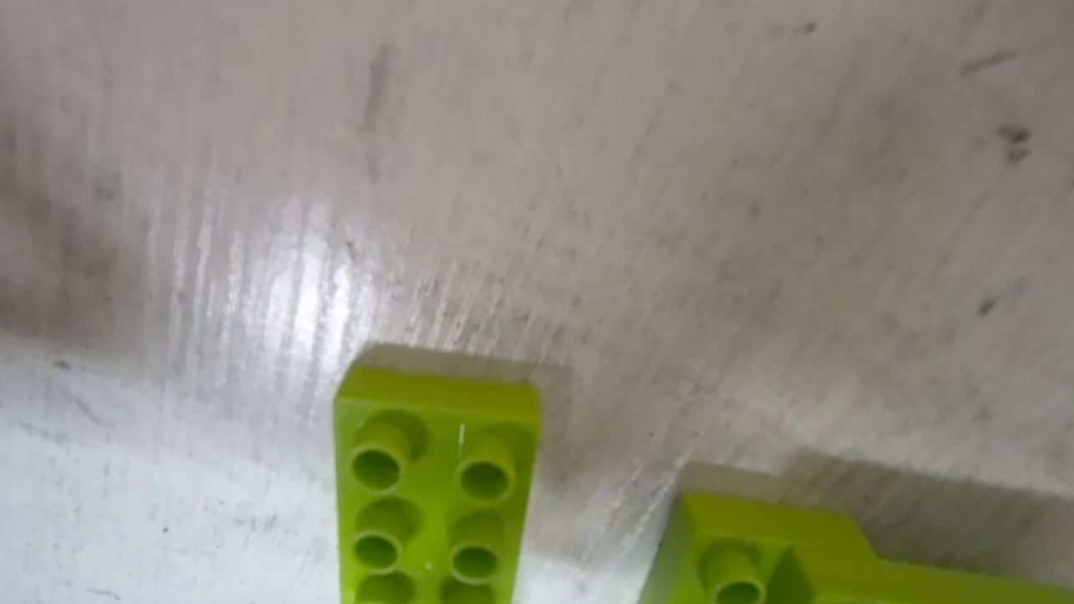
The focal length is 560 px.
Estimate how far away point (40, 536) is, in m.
0.110
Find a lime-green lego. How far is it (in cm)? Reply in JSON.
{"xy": [431, 438], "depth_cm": 8.7}
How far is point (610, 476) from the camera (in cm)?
10.3
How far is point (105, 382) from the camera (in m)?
0.094
